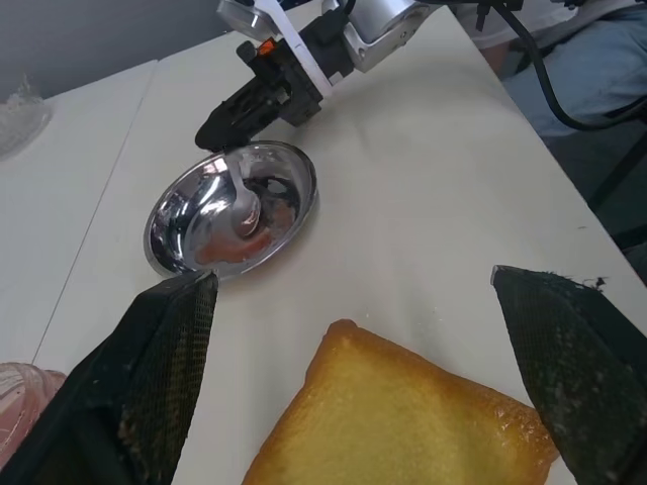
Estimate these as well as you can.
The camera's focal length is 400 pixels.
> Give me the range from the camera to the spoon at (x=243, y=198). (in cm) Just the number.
32.4
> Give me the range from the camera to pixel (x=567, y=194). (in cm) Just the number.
24.3
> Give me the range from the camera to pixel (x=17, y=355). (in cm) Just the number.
30.3
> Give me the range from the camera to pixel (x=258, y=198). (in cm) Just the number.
31.9
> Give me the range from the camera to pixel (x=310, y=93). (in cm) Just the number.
29.7
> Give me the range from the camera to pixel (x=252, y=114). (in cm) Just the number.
30.6
